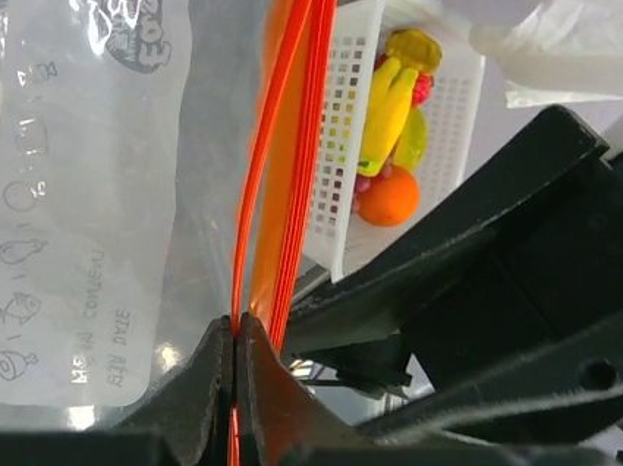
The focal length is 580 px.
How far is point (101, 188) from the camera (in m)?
0.385
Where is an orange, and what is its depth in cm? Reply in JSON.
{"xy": [392, 198], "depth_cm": 65.7}
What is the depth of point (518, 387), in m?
0.150
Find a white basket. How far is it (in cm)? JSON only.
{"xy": [342, 179], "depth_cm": 45.2}
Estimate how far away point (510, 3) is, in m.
0.543
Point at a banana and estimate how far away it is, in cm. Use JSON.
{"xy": [393, 106], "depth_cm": 59.6}
